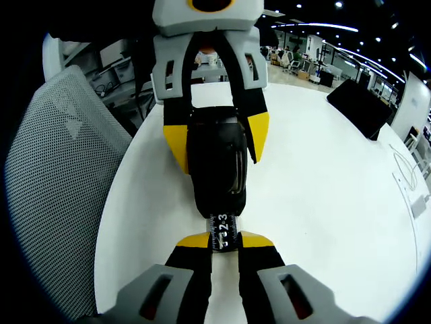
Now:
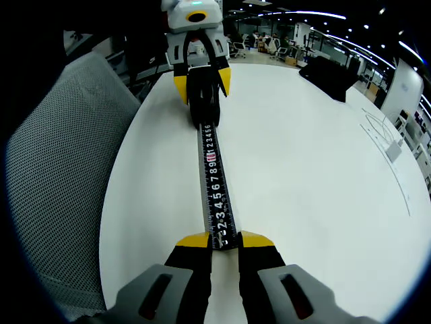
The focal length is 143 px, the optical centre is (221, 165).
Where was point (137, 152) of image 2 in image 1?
[120, 233]
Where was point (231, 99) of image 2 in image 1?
hidden
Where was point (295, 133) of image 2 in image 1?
[336, 215]
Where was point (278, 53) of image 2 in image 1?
[291, 67]
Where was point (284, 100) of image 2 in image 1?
[321, 151]
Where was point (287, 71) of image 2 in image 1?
[312, 95]
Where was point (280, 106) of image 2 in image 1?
[318, 164]
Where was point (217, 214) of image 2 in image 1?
moved
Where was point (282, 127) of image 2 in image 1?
[322, 208]
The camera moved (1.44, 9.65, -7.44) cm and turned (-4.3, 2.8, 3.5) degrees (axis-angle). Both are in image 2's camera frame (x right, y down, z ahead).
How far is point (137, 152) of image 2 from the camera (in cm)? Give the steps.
In image 1: (120, 233)
Lens distortion: too large to triangulate
Estimated depth ≈ 19.5 cm
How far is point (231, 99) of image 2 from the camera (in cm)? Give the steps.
In image 1: hidden, so can't triangulate
Estimated depth ≈ 27.5 cm
